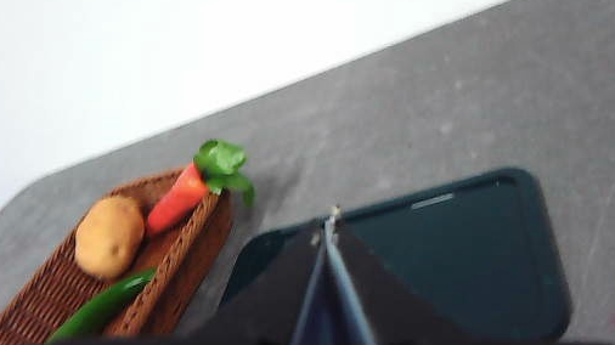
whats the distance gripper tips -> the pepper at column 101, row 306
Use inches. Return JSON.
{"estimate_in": 17.5}

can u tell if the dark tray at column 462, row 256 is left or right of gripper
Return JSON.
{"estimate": "right"}

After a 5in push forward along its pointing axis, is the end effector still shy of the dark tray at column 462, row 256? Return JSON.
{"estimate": true}

